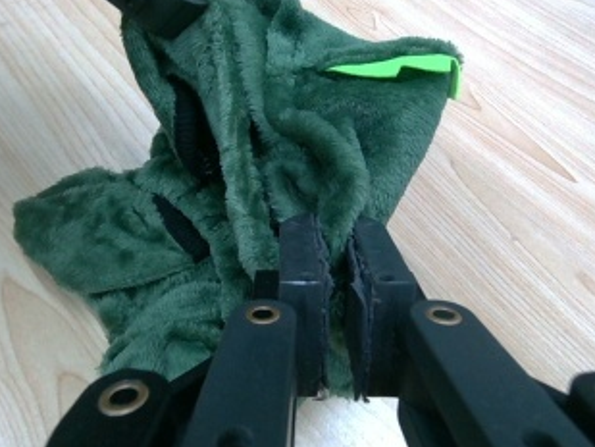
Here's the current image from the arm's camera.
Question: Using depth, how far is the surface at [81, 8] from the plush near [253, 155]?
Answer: 10.5 inches

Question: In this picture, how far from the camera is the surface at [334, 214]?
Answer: 3.9 inches

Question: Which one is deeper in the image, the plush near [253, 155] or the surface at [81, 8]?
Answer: The surface at [81, 8]

